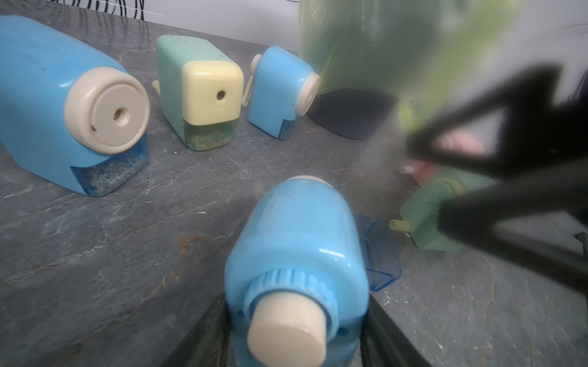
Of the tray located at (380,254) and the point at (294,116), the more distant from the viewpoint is the point at (294,116).
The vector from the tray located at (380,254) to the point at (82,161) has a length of twenty-four centimetres.
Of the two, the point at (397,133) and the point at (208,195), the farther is the point at (397,133).
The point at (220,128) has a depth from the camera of twenty-one centimetres.
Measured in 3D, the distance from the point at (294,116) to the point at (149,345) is twenty-three centimetres.
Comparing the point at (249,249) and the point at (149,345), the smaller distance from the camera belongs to the point at (249,249).
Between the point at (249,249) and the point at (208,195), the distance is thirteen centimetres.
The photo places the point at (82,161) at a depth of twelve centimetres.
